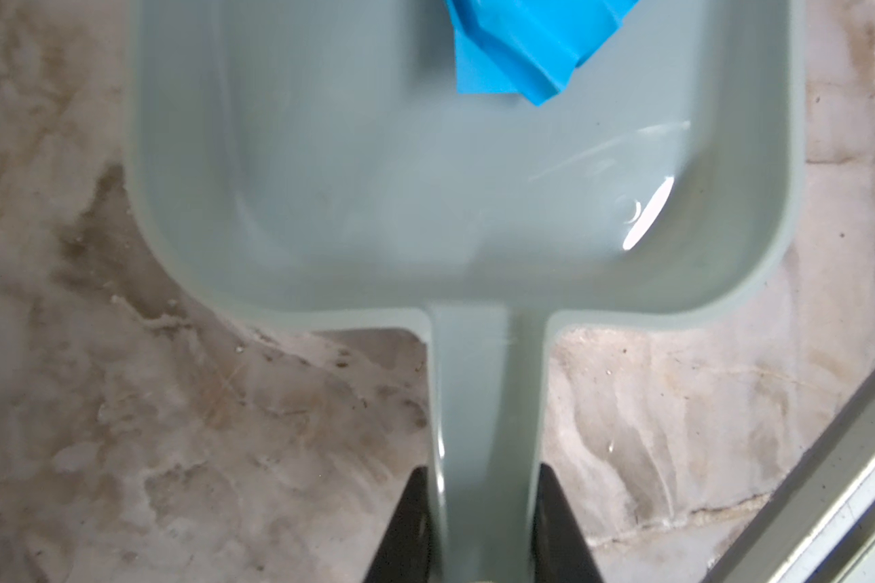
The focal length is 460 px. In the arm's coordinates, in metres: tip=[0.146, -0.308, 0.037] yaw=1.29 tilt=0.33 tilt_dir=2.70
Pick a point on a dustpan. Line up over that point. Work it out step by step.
Dustpan: pixel (326, 173)
Where the gripper would land: (471, 502)
Offset right in the picture ≈ -0.032 m
Offset up in the picture ≈ 0.063 m
Picture right, in the arm's axes = (cos(yaw), sin(yaw)) = (cos(1.29), sin(1.29)) = (0.277, 0.961)
Picture up, in the arm's axes = (-sin(yaw), cos(yaw)) = (-0.961, 0.277)
Move = offset right × picture right + offset up × picture up = -0.032 × (0.277, 0.961) + 0.063 × (-0.961, 0.277) = (-0.069, -0.013) m
Goal = tip + move = (0.146, -0.308) + (-0.069, -0.013) = (0.077, -0.321) m
Distance to move = √((-0.069)² + (-0.013)²) = 0.070 m
Lined up before moving (within 0.02 m)? 0.070 ≥ 0.02, so no
